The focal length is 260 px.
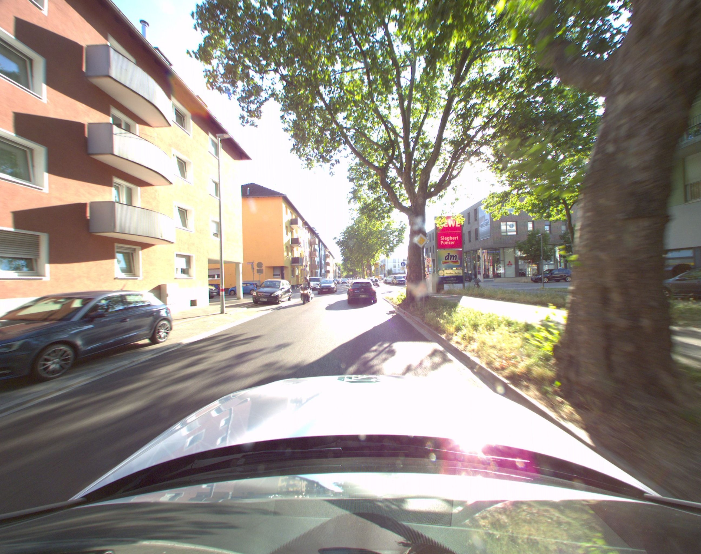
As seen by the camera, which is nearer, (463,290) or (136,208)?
(136,208)

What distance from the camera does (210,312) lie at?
13207mm

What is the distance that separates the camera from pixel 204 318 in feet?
36.7

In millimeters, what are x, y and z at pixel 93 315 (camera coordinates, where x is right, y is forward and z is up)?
(-5007, 5024, -752)

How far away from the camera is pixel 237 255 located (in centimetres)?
2070

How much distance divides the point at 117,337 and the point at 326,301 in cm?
1235

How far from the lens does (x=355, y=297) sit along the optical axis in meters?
14.7

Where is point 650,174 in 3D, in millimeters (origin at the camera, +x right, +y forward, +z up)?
(2750, 2445, 925)

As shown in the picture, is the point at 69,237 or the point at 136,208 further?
the point at 136,208

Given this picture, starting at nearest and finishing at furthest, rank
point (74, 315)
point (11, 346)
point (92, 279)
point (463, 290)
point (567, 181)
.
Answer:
1. point (567, 181)
2. point (11, 346)
3. point (74, 315)
4. point (92, 279)
5. point (463, 290)

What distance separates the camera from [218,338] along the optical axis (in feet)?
24.2

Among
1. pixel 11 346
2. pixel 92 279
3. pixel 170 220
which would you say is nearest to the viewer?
pixel 11 346

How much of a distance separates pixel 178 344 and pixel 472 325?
7652 millimetres

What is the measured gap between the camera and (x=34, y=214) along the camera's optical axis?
304 inches

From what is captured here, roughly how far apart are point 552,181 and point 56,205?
12.9m

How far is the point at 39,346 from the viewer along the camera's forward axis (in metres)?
4.29

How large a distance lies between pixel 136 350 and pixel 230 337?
2.03 metres

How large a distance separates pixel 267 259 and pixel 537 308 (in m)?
34.0

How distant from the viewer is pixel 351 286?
15.0 meters

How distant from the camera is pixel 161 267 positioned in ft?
41.5

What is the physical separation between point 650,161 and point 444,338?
4.45 meters

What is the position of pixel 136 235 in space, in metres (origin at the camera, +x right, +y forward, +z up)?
(-8.39, 10.04, 1.52)

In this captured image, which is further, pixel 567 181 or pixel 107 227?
pixel 107 227
